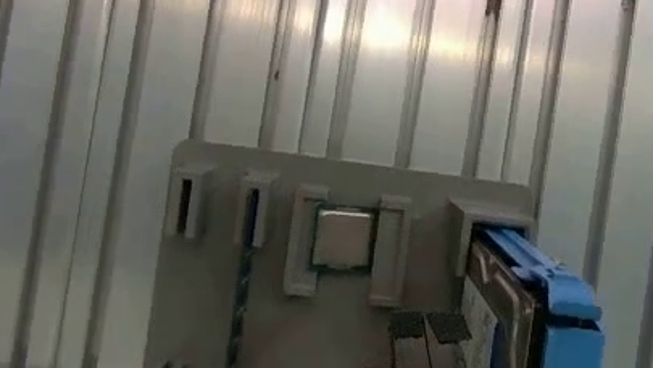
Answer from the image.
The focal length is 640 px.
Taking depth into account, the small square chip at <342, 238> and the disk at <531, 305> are 152mm apart.
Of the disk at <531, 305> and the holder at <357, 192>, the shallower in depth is the disk.
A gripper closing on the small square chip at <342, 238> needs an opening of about 30mm.
